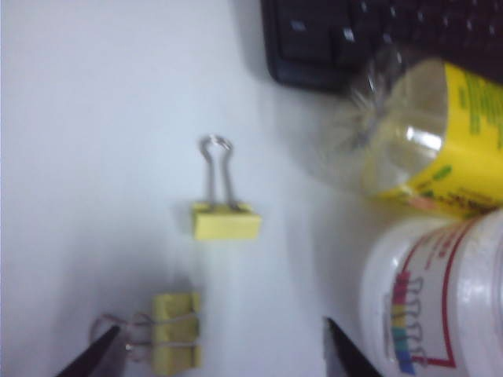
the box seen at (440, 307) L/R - Right.
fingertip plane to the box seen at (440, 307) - 2.7 cm.
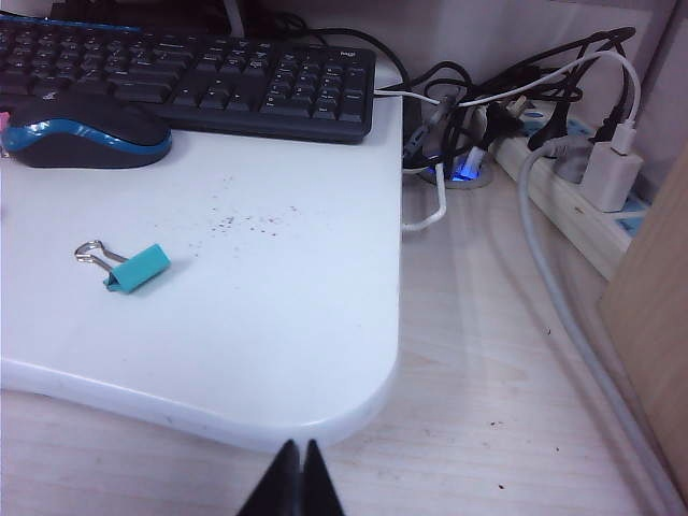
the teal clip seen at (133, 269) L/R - Left.
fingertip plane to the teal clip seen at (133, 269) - 12.1 cm.
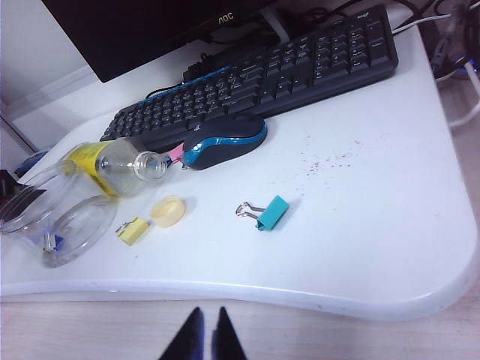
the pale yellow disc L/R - Left.
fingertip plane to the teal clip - 13.5 cm.
